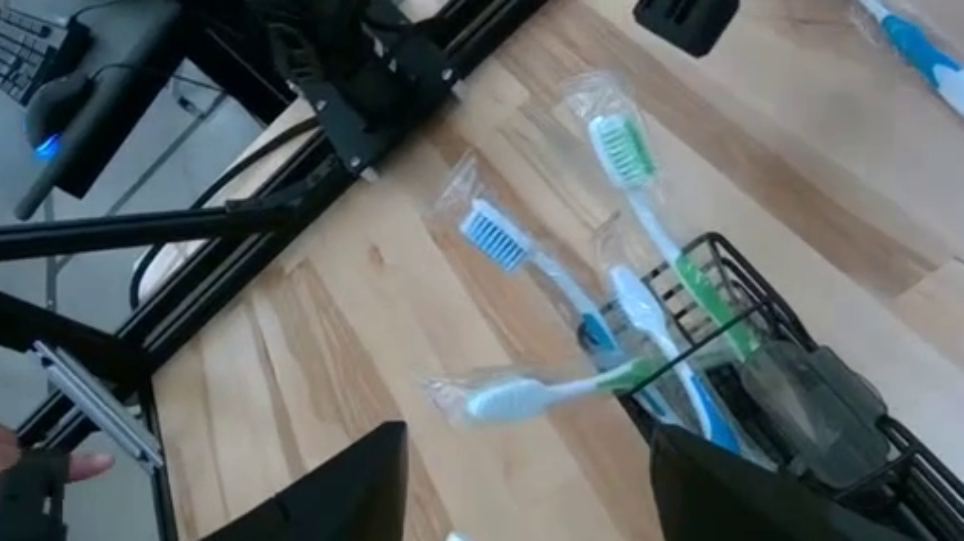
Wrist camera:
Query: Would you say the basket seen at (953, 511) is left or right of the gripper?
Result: right
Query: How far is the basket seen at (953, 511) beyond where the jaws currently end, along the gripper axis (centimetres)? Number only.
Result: 7.9
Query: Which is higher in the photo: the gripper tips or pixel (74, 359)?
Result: pixel (74, 359)
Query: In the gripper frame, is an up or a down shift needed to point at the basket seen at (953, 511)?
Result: down
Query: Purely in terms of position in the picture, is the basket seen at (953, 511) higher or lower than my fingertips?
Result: lower
